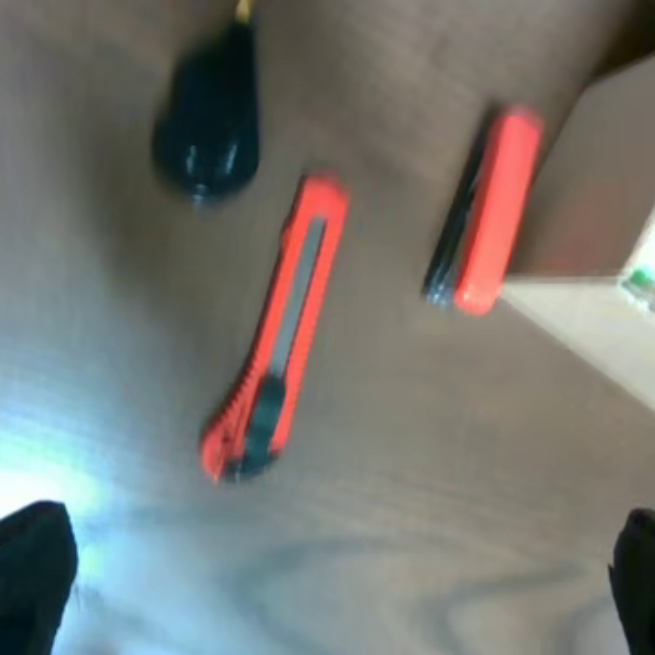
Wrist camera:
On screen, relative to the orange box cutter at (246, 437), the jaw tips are lower.
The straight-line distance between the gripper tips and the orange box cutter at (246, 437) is 0.18 metres.
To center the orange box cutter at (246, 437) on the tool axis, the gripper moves 0.04 metres left and 0.09 metres down.
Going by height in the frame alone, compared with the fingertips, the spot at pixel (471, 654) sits lower.
